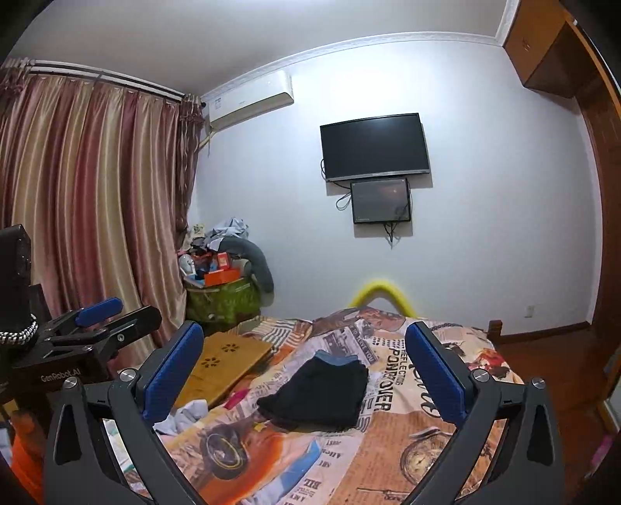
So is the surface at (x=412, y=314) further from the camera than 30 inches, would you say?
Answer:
yes
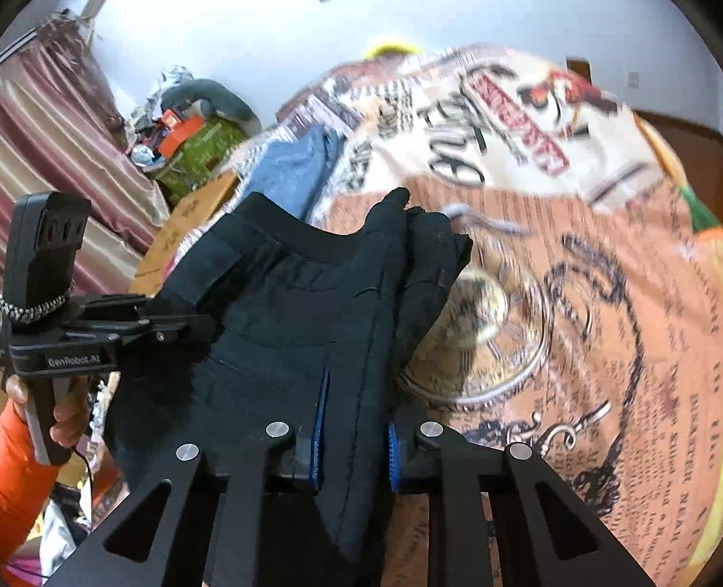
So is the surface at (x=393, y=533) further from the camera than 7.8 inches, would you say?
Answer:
no
